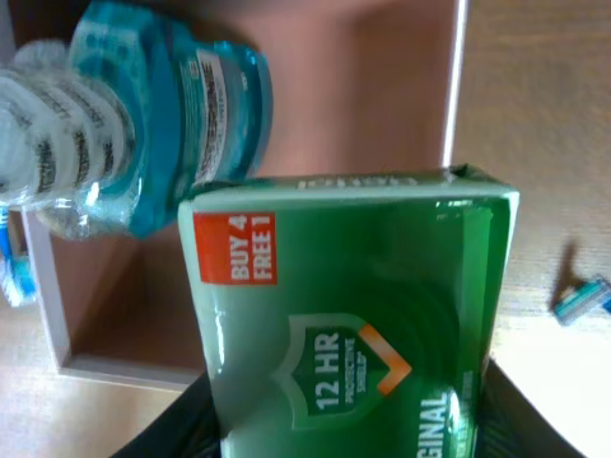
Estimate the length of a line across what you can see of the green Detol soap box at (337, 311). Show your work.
Physical size ≈ 4.9 cm
Opposite edges: (196, 311), (494, 311)
Size in the image = 494 - 196 = 298 px
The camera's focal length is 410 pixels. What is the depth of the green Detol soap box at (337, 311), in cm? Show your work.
Distance = focal length × physical size / size in the image = 410 × 4.9 / 298 = 6.7 cm
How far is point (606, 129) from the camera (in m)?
0.237
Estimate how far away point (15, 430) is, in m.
0.356
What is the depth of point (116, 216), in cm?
14.2
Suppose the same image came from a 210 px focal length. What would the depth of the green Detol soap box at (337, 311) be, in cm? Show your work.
Distance = focal length × physical size / size in the image = 210 × 4.9 / 298 = 3.5 cm
